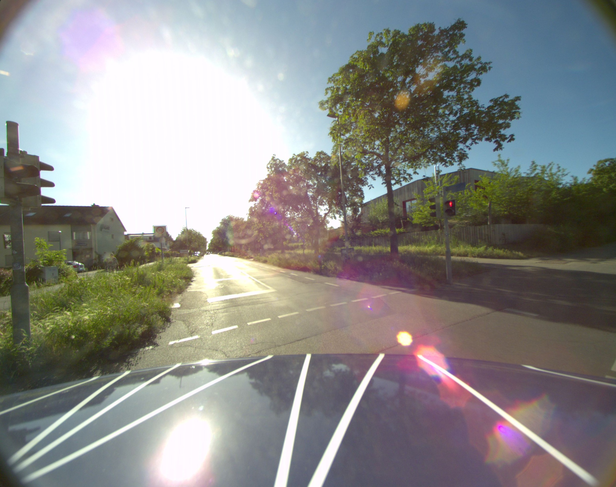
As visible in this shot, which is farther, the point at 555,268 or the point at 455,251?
the point at 455,251

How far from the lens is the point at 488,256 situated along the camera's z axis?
43.6 ft

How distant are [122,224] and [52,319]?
43.0 meters

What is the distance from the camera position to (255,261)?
25924 mm

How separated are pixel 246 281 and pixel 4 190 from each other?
853cm

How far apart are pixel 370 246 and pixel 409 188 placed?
390 inches

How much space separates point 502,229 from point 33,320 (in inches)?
864

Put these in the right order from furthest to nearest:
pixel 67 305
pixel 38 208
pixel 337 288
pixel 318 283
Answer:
pixel 318 283 > pixel 337 288 > pixel 67 305 > pixel 38 208

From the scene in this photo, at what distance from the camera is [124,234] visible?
1525 inches

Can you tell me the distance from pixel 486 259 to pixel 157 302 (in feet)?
54.3

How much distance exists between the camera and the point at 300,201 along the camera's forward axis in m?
21.1

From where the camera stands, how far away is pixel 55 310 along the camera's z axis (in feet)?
16.8

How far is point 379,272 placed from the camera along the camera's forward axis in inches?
353

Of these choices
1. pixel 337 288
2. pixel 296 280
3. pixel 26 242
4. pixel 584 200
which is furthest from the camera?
pixel 26 242

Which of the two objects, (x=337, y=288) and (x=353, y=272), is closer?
(x=337, y=288)

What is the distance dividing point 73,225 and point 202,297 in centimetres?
3466

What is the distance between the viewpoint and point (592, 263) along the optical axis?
978cm

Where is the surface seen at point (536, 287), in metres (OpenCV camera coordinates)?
(7.06, 1.29, 6.71)

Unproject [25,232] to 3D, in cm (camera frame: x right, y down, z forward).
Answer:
(-3551, -167, 2707)

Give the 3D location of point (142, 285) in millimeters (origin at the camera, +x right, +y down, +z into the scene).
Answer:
(-6087, 1440, 7905)

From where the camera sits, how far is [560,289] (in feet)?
20.8

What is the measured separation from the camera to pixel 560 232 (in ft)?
47.1

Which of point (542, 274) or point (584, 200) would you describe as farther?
point (584, 200)
